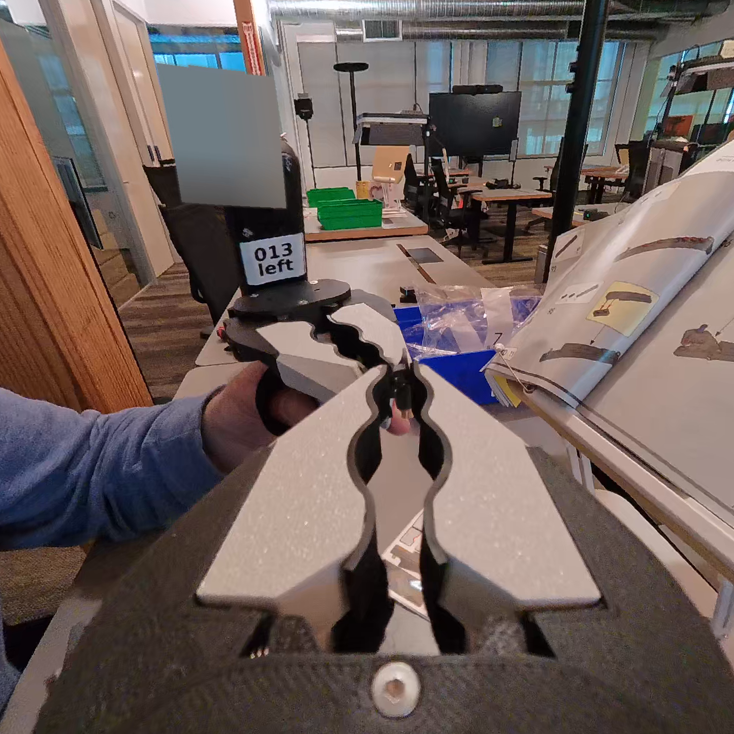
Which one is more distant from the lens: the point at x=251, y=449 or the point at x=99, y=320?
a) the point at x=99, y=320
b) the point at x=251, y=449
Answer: a) the point at x=99, y=320
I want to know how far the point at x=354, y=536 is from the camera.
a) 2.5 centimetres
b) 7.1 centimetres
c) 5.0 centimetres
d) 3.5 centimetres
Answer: b) 7.1 centimetres
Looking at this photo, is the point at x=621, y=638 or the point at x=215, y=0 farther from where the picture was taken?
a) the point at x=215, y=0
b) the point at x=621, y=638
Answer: a) the point at x=215, y=0
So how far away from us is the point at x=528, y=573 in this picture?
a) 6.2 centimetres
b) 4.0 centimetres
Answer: a) 6.2 centimetres
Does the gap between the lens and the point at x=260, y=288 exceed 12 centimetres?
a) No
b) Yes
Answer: b) Yes
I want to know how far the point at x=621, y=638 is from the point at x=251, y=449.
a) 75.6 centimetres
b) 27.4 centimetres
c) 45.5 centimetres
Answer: b) 27.4 centimetres
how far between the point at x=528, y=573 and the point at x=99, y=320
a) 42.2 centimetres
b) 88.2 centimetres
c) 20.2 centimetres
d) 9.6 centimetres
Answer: b) 88.2 centimetres
